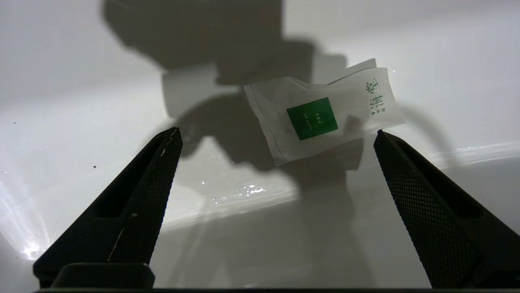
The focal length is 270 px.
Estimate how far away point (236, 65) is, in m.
0.177
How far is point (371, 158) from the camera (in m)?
0.210
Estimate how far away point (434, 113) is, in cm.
20.0
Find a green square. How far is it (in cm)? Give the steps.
Pixel: (311, 115)
Opposite edges: (293, 125), (333, 112)
Size in pixels = √((333 - 293)² + (125 - 112)²) = 42 px
Real size ≈ 2.7 cm
Distance from the camera = focal length × real size / size in pixels = 270 × 2.7 / 42 = 17.4 cm
